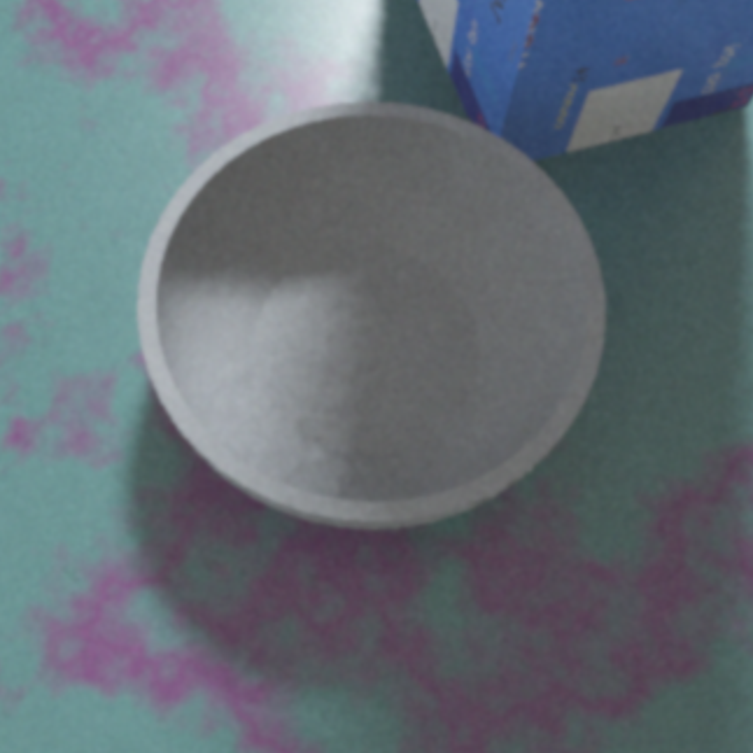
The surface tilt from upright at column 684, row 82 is 0 deg.
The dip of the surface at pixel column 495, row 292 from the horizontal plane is 35 deg.
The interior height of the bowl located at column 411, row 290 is 3.7 cm.
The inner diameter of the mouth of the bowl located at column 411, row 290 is 11.7 cm.
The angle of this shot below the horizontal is 68 deg.
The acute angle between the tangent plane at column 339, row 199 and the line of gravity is 48 deg.
